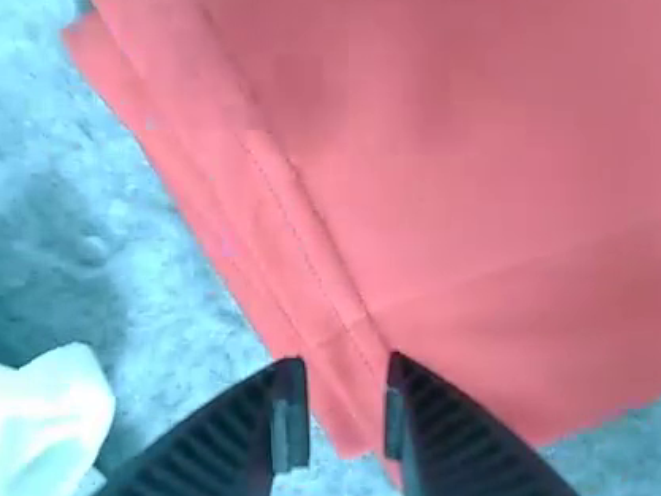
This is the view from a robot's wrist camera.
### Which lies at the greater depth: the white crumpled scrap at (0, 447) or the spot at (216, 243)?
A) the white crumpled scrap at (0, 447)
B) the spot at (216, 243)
B)

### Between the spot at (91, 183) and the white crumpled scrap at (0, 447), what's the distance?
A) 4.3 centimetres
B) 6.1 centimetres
B)

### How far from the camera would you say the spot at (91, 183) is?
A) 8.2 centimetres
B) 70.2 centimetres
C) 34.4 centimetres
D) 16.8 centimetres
D)

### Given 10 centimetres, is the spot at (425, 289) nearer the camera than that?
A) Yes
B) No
B)

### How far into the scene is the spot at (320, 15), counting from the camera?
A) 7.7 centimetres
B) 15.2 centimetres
B)

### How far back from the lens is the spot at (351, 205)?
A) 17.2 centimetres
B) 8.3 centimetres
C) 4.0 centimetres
A)

